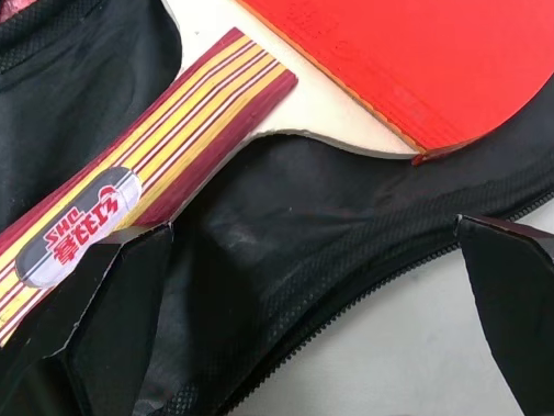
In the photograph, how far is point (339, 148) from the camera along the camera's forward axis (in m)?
0.131

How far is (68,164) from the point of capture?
0.124 m

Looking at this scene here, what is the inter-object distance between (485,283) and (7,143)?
0.131 meters

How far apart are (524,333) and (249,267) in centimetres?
7.0

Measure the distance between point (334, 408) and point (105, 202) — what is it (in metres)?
0.084

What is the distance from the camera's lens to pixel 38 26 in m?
0.133

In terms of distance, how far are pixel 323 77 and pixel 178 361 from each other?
0.296 feet

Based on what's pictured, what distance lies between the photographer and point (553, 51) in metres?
0.142

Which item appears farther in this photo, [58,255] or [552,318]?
[58,255]

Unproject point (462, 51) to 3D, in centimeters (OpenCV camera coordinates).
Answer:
(5.9, -5.0, 13.6)

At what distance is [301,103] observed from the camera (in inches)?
5.00

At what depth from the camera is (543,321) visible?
0.243 feet

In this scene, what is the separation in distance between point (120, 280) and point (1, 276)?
0.050m

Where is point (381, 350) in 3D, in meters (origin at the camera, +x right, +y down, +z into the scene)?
(0.031, 0.042, 0.131)

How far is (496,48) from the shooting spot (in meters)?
0.138

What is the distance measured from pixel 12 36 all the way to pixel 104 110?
1.49 inches

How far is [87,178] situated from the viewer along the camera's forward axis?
0.109 m

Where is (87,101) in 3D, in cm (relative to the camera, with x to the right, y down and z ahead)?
(-5.9, -3.3, 13.1)

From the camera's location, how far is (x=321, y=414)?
0.123 metres

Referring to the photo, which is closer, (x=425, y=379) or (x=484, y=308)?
(x=484, y=308)

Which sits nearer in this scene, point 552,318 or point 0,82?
point 552,318
